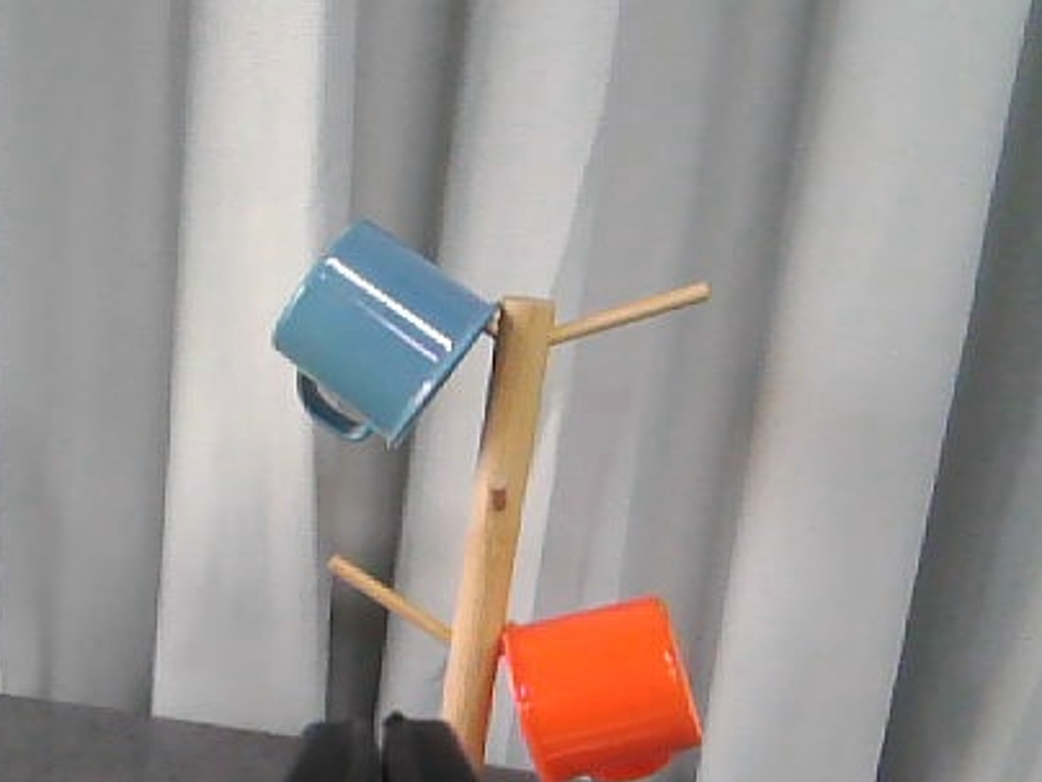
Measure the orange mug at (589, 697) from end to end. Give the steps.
Actual span ≈ 6.9 cm
Edge pixels: (519, 713), (688, 677)
Apparent span = √((688 - 519)² + (713 - 677)²) = 173 px
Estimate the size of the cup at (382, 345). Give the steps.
Actual span ≈ 6.7 cm
Edge pixels: (301, 287), (440, 386)
Apparent span = √((440 - 301)² + (386 - 287)²) = 171 px
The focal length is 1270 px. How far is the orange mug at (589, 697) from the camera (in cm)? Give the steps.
Depth = focal length · actual span / apparent span = 1270 · 6.9 / 173 = 50.7 cm
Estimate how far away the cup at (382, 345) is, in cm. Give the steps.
Depth = focal length · actual span / apparent span = 1270 · 6.7 / 171 = 49.8 cm
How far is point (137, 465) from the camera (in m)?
0.71
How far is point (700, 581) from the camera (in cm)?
69.3
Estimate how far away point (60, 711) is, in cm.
73.0
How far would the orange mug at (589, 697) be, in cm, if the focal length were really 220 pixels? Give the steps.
Depth = focal length · actual span / apparent span = 220 · 6.9 / 173 = 8.8 cm
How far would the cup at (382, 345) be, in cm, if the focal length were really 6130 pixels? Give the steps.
Depth = focal length · actual span / apparent span = 6130 · 6.7 / 171 = 240.2 cm
